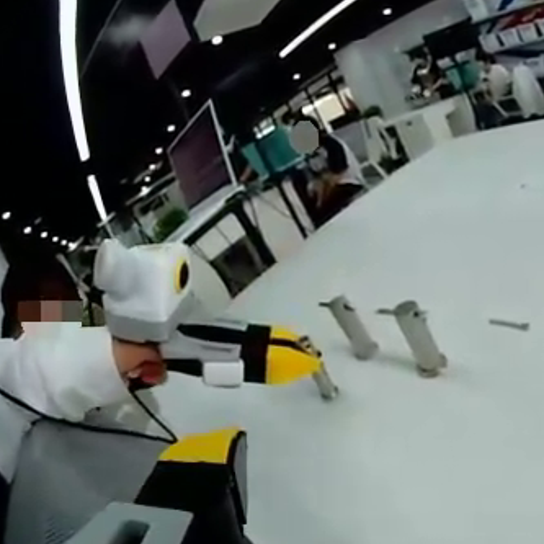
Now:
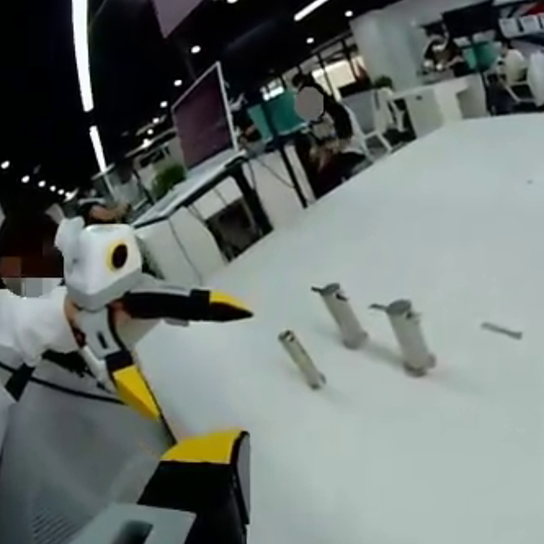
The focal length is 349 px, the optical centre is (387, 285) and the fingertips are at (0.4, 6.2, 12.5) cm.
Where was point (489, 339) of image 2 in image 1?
[497, 333]
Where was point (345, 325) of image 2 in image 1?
[355, 337]
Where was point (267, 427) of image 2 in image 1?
[280, 440]
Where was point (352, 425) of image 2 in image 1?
[366, 430]
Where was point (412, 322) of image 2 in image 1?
[419, 320]
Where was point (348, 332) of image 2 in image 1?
[359, 344]
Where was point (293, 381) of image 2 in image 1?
[306, 394]
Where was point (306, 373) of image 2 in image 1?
[318, 384]
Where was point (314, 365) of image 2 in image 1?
[326, 375]
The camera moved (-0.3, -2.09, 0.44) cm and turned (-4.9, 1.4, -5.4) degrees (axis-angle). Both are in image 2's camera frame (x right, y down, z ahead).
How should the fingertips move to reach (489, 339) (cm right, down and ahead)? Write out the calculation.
In image 1: (497, 333)
Lens distortion: small
With the camera's turn undone = (497, 333) rotated by (4.9, -1.4, 5.4) degrees = (483, 312)
Shift in y = 312 - 339 = -27 px
Pixels from centre = 312 - 285 = 27 px
Depth = (focal length × move down - pixels from centre × move ahead) / shift = (349 × (-2.09) - 27 × 0.44) / (-27) = (-729.41 - 11.88) / (-27) = -741.29 / (-27) = 27.5 cm
Right of the camera ≈ 8.4 cm
Down from the camera ≈ 4.4 cm
From the fingertips = (right, down, depth) - fingertips = (8.4, 4.4, 27.5) - (0.4, 6.2, 12.5) = (8.0, -1.8, 15.0) cm
Between the fingers? no
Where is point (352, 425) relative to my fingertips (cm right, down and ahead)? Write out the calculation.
In image 1: (366, 430)
Lens distortion: small
With the camera's turn undone = (366, 430) rotated by (4.9, -1.4, 5.4) degrees = (346, 394)
Shift in y = 394 - 425 = -31 px
Pixels from centre = 394 - 285 = 109 px
Depth = (focal length × move down - pixels from centre × move ahead) / shift = (349 × (-2.09) - 109 × 0.44) / (-31) = (-729.41 - 47.96) / (-31) = -777.37 / (-31) = 25.1 cm
Right of the camera ≈ -2.7 cm
Down from the camera ≈ 10.7 cm
From the fingertips = (right, down, depth) - fingertips = (-2.7, 10.7, 25.1) - (0.4, 6.2, 12.5) = (-3.1, 4.5, 12.6) cm
Between the fingers? no
